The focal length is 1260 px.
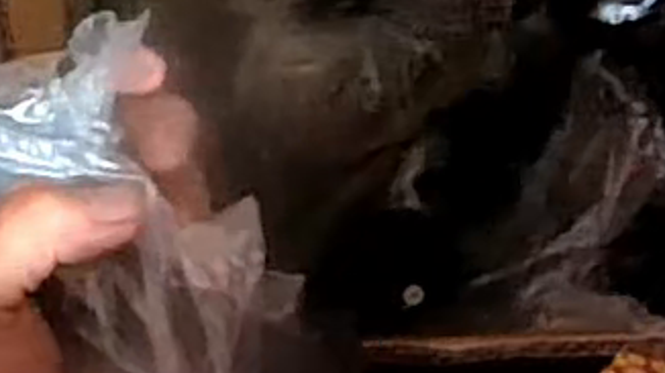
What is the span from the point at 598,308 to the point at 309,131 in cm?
15.7

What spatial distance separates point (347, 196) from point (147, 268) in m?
0.220

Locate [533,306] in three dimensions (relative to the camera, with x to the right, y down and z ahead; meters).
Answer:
(0.095, 0.057, 0.595)

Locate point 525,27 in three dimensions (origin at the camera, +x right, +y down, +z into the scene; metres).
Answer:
(0.095, -0.079, 0.627)

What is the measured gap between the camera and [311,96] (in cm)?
55.7

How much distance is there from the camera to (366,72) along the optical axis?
560 mm

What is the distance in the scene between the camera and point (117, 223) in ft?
1.149

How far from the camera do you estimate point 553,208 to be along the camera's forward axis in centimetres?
62.6

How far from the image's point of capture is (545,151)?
0.631 meters

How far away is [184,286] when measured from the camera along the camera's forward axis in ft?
1.146

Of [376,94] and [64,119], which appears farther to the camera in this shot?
[376,94]

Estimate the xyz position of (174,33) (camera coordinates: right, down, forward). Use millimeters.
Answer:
(-71, -69, 573)

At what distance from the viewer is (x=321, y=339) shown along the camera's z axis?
0.568m

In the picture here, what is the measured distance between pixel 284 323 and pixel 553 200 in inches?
10.75

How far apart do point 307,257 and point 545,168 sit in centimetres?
13.6

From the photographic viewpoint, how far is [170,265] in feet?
1.140

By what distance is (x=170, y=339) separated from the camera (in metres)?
0.358

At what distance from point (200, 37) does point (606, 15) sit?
0.727 ft

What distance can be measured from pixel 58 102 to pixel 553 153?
1.108ft
